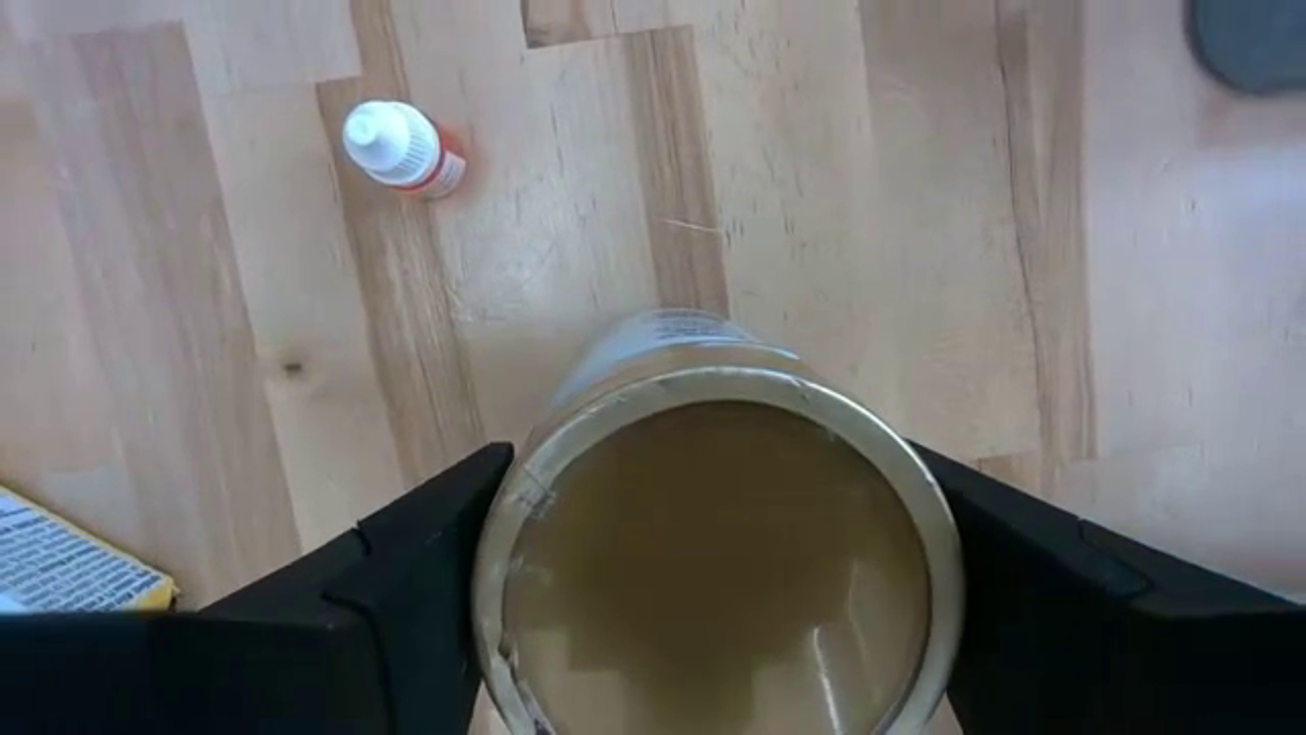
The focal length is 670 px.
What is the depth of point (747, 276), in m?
0.18
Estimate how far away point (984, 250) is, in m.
0.18
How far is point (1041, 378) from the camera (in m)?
0.19
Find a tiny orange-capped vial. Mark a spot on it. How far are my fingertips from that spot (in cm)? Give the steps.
Where the fingertips would meet: pixel (712, 476), depth ~ 10.9 cm
Tiny orange-capped vial: pixel (400, 150), depth ~ 13.8 cm
Forward = object depth - fingertip depth = 13.8 - 10.9 = 2.9 cm
Right of the fingertips ~ -6.2 cm
Down from the fingertips ~ -6.3 cm
Total distance = sqrt(forward**2 + right**2 + down**2) = sqrt(2.9**2 + (-6.2)**2 + (-6.3)**2) = 9.3 cm
